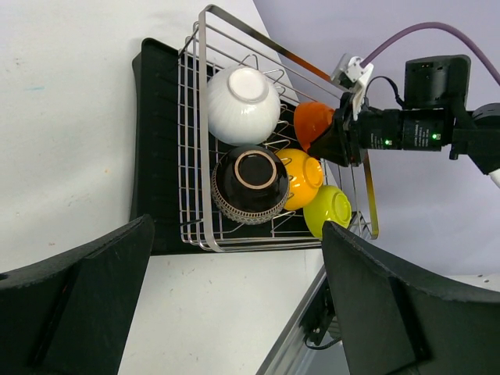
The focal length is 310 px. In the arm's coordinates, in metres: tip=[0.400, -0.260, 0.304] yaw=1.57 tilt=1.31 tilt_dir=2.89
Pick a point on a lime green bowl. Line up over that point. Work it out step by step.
Lime green bowl: at (330, 206)
Spot straight below the gripper: (72, 261)
Gap right in the image ≈ 0.377 m
Gap up in the image ≈ 0.121 m
Image right, in the arm's axes = (cos(yaw), sin(yaw)) = (cos(1.57), sin(1.57)) = (0.001, 1.000)
Image up, in the arm's axes = (-sin(yaw), cos(yaw)) = (-1.000, 0.001)
Move = gap right × image right + gap up × image up = 0.377 × (0.001, 1.000) + 0.121 × (-1.000, 0.001) = (-0.121, 0.377) m
New position = tip + move = (0.400, -0.260) + (-0.121, 0.377) = (0.279, 0.117) m
Length of the move = √((-0.121)² + 0.377²) = 0.396 m
Lined up before moving (within 0.02 m)? 0.396 ≥ 0.02, so no
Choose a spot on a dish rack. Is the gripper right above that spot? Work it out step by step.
Dish rack: at (205, 230)
Spot straight below the gripper: (72, 261)
Gap right in the image ≈ 0.089 m
Gap up in the image ≈ 0.032 m
Image right, in the arm's axes = (cos(yaw), sin(yaw)) = (cos(1.57), sin(1.57)) = (0.001, 1.000)
Image up, in the arm's axes = (-sin(yaw), cos(yaw)) = (-1.000, 0.001)
Move = gap right × image right + gap up × image up = 0.089 × (0.001, 1.000) + 0.032 × (-1.000, 0.001) = (-0.032, 0.089) m
New position = tip + move = (0.400, -0.260) + (-0.032, 0.089) = (0.368, -0.171) m
Length of the move = √((-0.032)² + 0.089²) = 0.095 m
Lined up (within 0.02 m)? 0.095 ≥ 0.02, so no
